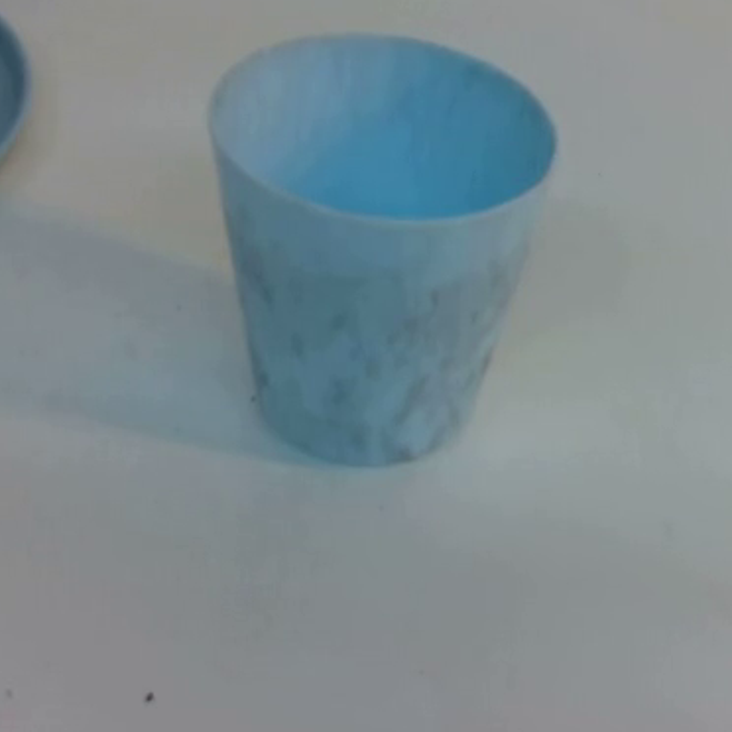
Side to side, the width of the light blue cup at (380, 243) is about 7 cm.
